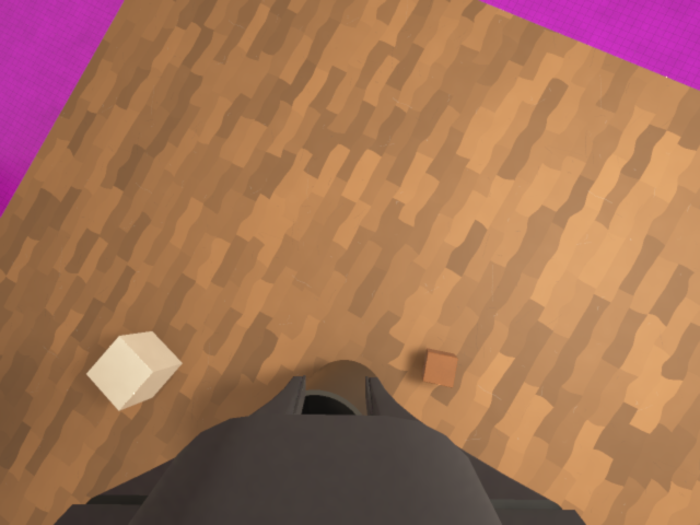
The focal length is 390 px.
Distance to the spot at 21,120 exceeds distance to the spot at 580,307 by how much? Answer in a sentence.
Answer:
The spot at 21,120 sits 96.9cm further back.
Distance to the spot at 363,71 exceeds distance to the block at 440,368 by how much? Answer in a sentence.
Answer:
The spot at 363,71 sits 5.7cm further back.
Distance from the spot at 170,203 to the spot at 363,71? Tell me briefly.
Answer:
Roughly 23.3cm in a straight line.
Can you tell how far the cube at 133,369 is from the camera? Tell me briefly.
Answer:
About 33.4cm from the camera.
